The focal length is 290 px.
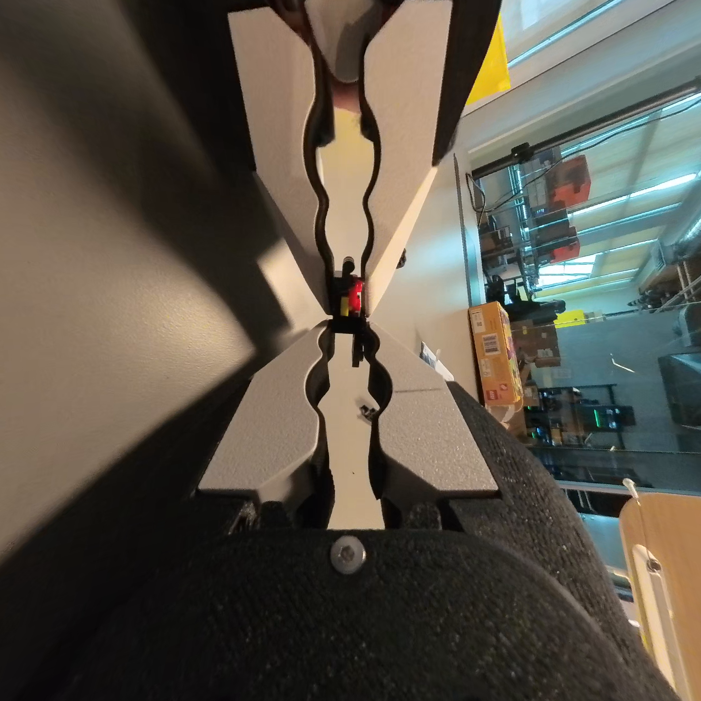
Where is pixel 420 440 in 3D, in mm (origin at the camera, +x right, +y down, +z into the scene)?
(18, 23, 75)

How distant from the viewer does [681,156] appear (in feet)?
11.724

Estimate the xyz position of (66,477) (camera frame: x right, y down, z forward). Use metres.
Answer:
(-0.070, 0.031, 0.072)

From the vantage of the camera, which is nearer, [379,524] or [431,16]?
[431,16]

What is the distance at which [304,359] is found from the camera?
105 millimetres

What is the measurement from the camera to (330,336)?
0.422ft

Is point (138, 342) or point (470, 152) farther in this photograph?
point (470, 152)

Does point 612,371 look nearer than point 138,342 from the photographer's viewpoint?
No

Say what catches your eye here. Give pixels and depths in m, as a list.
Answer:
- assembly (354, 297): 0.122 m
- yellow lego box (493, 352): 0.457 m

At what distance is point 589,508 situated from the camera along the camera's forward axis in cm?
381.1

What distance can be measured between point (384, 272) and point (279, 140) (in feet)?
0.198

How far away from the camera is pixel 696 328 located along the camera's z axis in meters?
4.250

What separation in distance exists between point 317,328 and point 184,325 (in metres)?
0.049

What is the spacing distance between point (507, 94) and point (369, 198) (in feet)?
12.253

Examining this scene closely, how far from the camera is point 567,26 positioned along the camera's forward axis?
230.0 cm

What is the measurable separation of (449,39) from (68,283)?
12.8 cm

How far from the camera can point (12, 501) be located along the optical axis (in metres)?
0.065

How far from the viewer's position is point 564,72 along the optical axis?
2456mm
